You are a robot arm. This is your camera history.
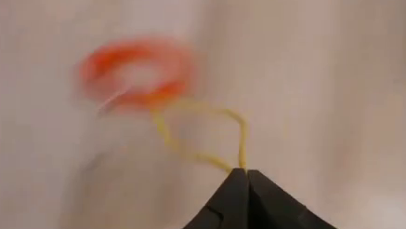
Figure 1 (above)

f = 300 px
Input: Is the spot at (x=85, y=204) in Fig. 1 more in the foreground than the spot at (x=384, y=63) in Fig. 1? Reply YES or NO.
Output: YES
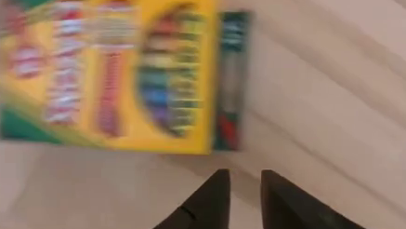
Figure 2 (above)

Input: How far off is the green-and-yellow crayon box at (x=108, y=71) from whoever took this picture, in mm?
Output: 133
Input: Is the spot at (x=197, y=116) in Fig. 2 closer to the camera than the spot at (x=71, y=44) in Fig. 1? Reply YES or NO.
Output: YES
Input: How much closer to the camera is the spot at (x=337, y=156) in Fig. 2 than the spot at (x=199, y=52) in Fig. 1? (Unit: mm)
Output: 51
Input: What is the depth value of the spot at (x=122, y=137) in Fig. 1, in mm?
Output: 179
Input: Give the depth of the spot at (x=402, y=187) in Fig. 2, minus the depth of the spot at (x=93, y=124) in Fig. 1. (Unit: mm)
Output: -28
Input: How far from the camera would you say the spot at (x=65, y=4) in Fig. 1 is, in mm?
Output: 183
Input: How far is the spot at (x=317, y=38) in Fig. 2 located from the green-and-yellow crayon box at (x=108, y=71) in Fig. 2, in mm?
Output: 104
